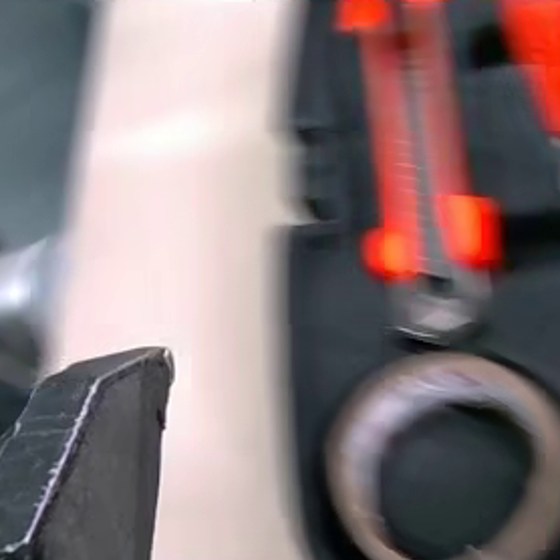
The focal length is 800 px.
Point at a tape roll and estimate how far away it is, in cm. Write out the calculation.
Location: (422, 385)
Endpoints: (347, 403), (556, 542)
Size in the image = √((556 − 347)² + (542 − 403)²) = 251 px
Real size ≈ 5.5 cm
Depth = focal length × real size ÷ size in the image = 800 × 5.5 ÷ 251 = 17.5 cm
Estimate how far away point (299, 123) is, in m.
0.221
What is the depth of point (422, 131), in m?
0.218
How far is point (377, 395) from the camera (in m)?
0.178
